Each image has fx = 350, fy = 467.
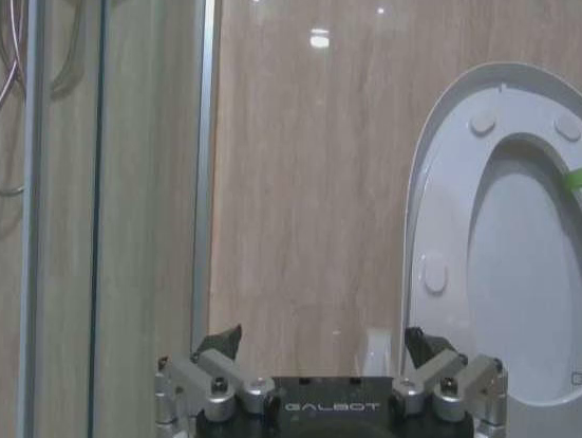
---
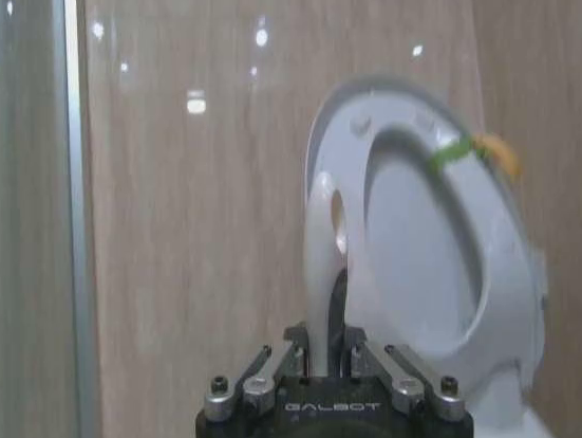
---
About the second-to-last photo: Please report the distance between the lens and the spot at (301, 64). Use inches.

~33.6 inches.

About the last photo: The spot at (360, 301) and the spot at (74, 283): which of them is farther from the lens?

The spot at (74, 283).

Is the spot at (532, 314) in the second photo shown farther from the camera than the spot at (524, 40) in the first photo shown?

No.

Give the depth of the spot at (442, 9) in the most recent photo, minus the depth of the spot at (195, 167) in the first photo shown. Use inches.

10.0 inches.

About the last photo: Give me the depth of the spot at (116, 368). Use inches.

~28.6 inches.

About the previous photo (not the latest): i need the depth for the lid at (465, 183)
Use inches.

~20.4 inches.

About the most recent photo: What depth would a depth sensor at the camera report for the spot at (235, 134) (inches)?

~34.1 inches.

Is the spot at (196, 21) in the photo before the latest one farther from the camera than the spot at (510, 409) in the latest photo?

Yes.

